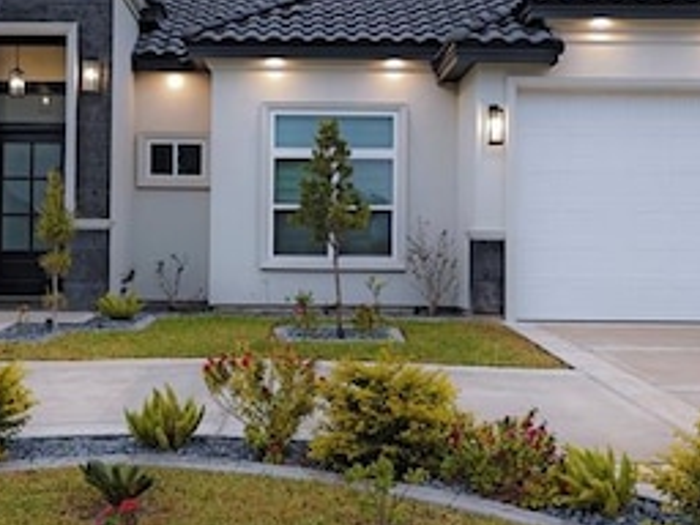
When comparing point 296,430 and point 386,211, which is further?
point 386,211

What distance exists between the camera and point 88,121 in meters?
13.6

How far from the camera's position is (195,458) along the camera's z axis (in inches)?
236

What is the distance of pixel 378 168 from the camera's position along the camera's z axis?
574 inches

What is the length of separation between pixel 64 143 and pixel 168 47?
242cm

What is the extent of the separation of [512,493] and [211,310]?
31.6 ft

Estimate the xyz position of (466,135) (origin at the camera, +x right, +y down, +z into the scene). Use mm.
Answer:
(1692, -1880, 14091)

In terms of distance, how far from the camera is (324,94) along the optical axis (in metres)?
14.5

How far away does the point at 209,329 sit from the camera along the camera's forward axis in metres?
12.1

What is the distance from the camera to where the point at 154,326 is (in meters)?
12.3

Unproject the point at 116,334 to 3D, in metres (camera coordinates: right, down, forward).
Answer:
(-2.84, 0.87, 11.46)

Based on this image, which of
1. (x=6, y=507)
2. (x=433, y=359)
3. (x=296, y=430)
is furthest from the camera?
(x=433, y=359)

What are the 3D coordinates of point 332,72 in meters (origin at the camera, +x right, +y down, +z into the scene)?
(-0.29, -2.90, 14.49)

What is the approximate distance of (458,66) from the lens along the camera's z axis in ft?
44.2

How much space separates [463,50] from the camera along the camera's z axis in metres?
13.1

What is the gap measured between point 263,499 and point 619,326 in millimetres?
9234

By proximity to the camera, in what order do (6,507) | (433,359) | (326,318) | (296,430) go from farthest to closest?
(326,318), (433,359), (296,430), (6,507)

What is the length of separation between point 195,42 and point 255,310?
411 centimetres

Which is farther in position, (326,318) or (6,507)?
(326,318)

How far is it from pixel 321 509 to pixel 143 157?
11.1m

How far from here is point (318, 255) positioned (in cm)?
1466

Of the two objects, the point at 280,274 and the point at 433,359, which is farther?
the point at 280,274

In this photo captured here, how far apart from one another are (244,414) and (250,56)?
896 cm
